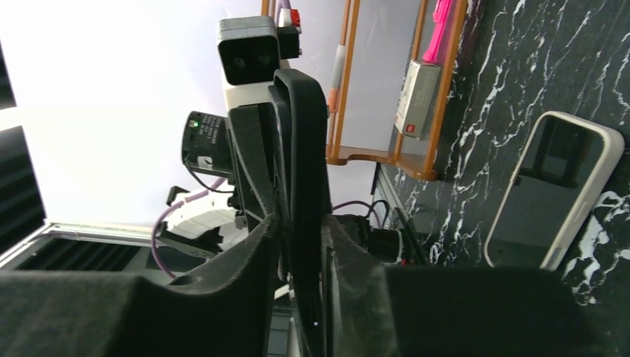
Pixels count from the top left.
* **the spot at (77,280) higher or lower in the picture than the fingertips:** Lower.
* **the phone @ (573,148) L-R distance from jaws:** Right: 0.196 metres.
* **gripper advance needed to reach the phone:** 0.082 metres.
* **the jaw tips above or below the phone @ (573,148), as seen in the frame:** Below.
